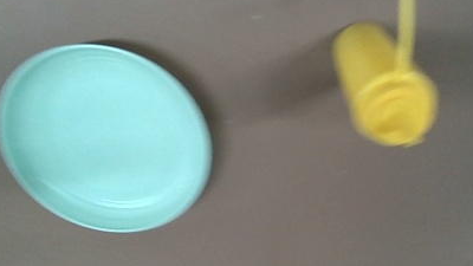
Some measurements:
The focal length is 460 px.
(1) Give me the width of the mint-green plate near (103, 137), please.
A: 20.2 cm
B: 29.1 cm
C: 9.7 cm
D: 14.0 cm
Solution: A: 20.2 cm
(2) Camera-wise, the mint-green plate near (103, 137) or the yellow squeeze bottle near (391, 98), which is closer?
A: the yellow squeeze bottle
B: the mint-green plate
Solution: A: the yellow squeeze bottle
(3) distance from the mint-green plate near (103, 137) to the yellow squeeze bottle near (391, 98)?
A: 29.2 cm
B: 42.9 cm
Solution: A: 29.2 cm
